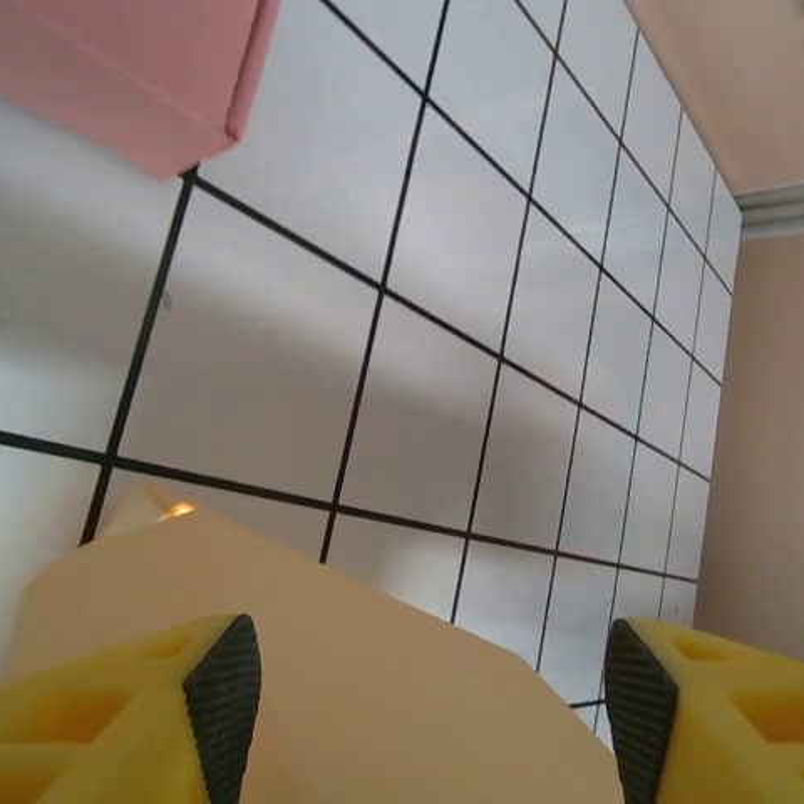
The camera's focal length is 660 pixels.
Prompt: how much do i slide the jaws over and up or down so they're lined up on the pink box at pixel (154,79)
Round it.
Response: 7 centimeters to the left and 7 centimeters up.

Prompt: how far forward along the gripper's pointing direction is the pink box relative to the finger tips
Round it.
Response: 13 centimeters.

